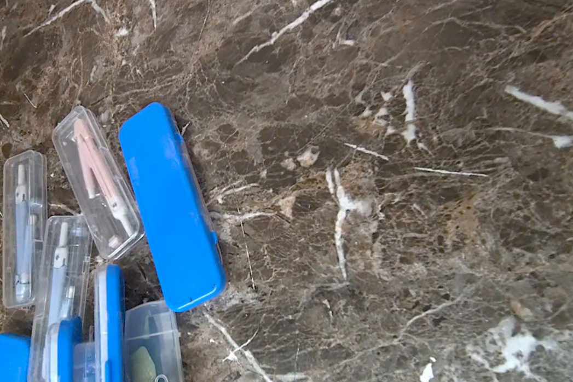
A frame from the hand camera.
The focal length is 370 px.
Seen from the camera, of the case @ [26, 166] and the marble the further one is the case.
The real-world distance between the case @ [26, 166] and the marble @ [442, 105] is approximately 36.2 cm.
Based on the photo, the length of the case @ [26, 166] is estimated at 14.0 cm.
